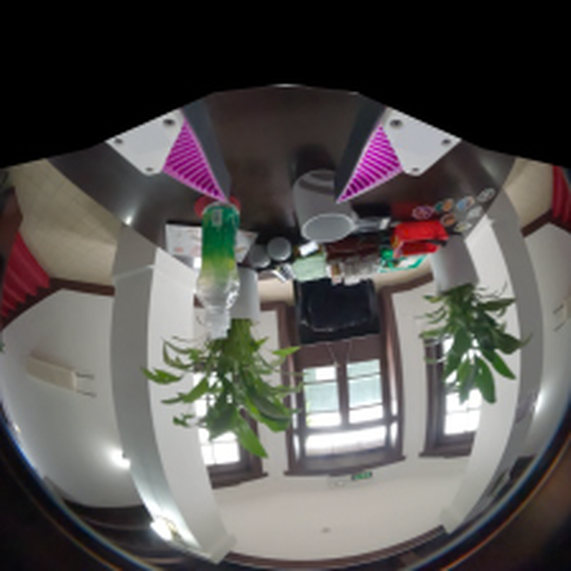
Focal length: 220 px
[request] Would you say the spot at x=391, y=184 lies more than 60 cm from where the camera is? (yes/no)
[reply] no
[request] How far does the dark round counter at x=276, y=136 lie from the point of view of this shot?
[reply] 25.6 cm
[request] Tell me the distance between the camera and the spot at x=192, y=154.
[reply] 8.5 cm
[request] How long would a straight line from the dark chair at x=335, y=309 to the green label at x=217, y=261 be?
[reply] 80.0 cm
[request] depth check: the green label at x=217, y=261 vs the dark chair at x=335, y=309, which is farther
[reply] the dark chair
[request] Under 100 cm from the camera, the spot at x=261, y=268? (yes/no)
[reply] yes
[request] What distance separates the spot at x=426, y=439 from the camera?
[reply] 236.9 cm
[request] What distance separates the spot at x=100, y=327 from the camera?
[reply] 224.5 cm
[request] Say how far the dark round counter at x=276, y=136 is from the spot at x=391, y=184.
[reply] 23.4 cm
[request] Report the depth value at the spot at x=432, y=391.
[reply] 264.3 cm
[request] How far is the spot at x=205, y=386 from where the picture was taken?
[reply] 52.1 cm
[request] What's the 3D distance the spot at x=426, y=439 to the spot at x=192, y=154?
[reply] 420.5 cm
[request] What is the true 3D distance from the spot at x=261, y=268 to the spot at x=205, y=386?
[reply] 34.2 cm
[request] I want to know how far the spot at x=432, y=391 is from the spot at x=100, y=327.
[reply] 503.8 cm
